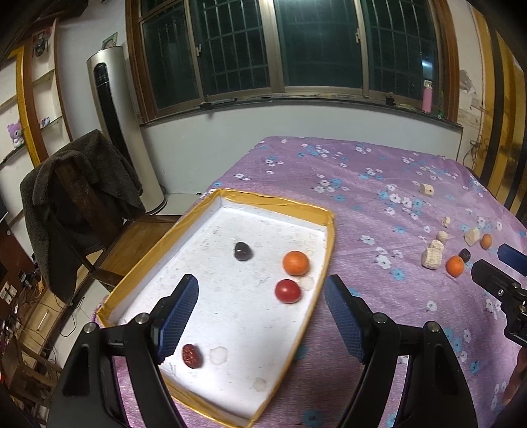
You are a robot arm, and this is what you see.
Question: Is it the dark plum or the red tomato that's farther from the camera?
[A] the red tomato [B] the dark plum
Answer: B

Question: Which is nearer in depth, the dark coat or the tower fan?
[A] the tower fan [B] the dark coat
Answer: B

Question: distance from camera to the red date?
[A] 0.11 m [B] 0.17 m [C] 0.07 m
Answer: B

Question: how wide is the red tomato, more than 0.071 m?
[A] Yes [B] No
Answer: B

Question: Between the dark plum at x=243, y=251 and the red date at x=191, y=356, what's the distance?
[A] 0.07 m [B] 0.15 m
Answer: B

